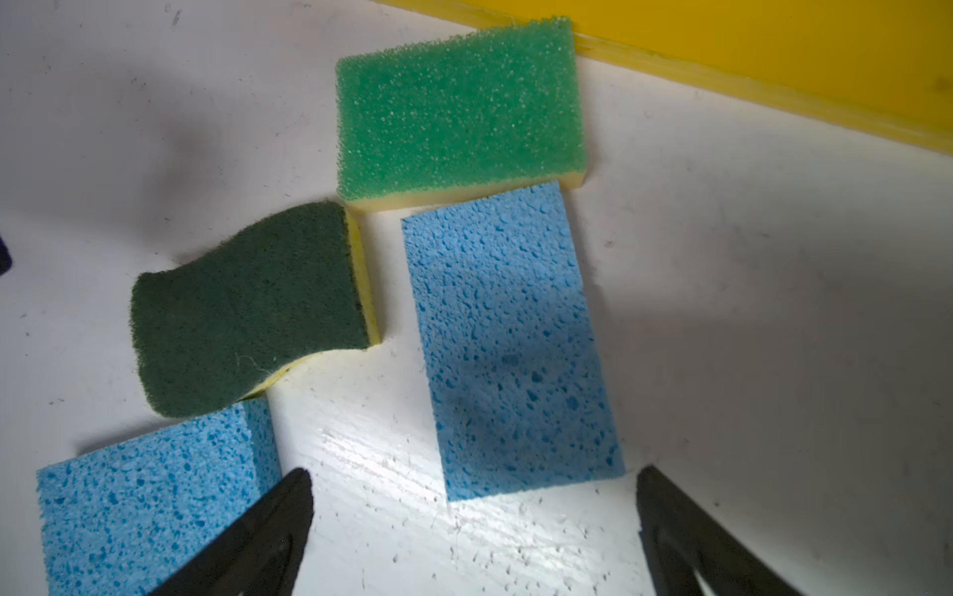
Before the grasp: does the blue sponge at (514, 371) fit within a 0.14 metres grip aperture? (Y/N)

Y

